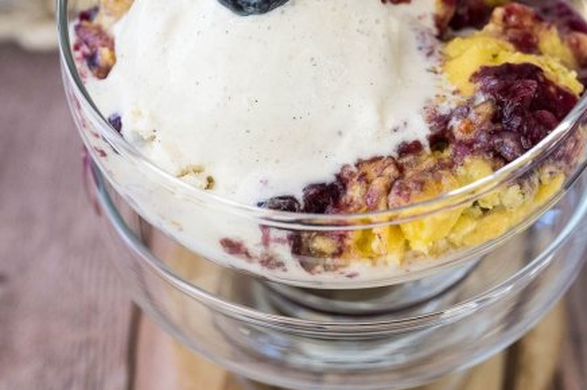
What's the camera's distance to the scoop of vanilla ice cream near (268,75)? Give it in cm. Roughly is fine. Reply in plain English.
The distance between the lens and the scoop of vanilla ice cream near (268,75) is 27 cm.
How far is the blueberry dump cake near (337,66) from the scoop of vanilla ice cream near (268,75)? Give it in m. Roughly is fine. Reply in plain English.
The straight-line distance between the blueberry dump cake near (337,66) and the scoop of vanilla ice cream near (268,75) is 0.01 m.
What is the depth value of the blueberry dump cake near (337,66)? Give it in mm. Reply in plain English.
The distance between the lens and the blueberry dump cake near (337,66) is 276 mm.
